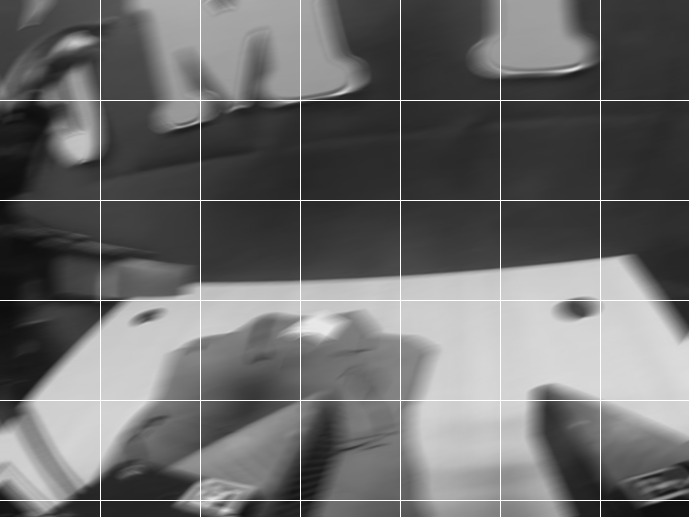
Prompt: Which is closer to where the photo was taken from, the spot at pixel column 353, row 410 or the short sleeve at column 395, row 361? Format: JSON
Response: {"result": "spot at pixel column 353, row 410"}

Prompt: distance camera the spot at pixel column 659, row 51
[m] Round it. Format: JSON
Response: {"result_m": 0.34}

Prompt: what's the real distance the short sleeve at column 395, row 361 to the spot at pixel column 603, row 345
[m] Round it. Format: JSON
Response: {"result_m": 0.30}

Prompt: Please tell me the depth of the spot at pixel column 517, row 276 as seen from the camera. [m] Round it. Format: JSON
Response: {"result_m": 0.68}

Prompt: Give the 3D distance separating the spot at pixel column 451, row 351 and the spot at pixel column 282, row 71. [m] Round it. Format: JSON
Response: {"result_m": 0.51}

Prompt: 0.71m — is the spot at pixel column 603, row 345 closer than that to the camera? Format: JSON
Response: {"result": true}

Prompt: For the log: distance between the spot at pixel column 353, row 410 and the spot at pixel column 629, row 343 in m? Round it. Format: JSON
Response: {"result_m": 0.40}

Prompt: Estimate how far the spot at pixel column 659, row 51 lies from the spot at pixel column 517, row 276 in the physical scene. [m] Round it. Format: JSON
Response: {"result_m": 0.50}

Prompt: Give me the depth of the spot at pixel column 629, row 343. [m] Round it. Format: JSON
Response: {"result_m": 0.45}

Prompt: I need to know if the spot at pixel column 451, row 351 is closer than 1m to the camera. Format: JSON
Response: {"result": true}

